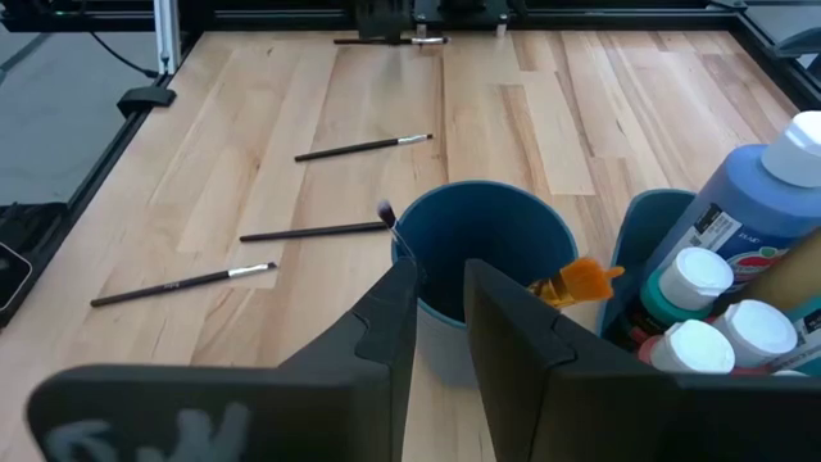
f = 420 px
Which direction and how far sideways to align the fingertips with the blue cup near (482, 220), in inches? right: 1.2 inches
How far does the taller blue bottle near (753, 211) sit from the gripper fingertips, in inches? roughly 6.9 inches
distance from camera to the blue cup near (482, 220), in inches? roughly 9.0 inches
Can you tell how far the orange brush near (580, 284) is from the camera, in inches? roughly 5.5 inches
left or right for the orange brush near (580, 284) right
